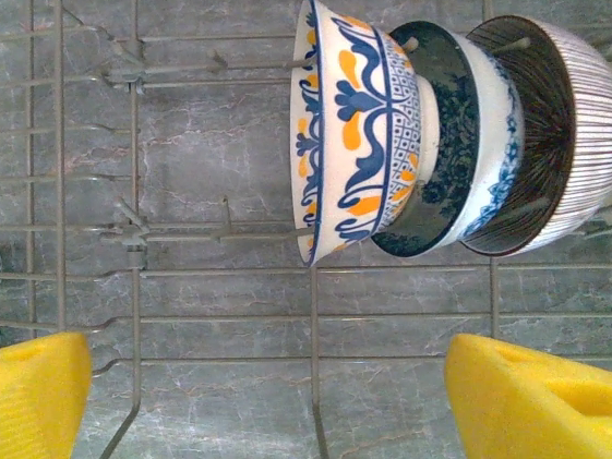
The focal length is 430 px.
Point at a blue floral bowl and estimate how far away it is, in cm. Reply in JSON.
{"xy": [482, 127], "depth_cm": 16.5}
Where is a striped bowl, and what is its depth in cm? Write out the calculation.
Pixel: (562, 77)
Edge pixels: (537, 246), (541, 23)
Size in pixels = √((541 − 537)² + (246 − 23)²) = 223 px
Actual size ≈ 9.0 cm
Depth = focal length × actual size / size in pixels = 430 × 9.0 / 223 = 17.4 cm
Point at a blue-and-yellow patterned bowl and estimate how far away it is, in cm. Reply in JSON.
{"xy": [354, 98], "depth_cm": 14.9}
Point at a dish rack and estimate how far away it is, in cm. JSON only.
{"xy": [133, 71], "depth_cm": 29.6}
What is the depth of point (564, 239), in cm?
28.7
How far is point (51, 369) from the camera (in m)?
0.079
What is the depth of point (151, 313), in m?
0.293
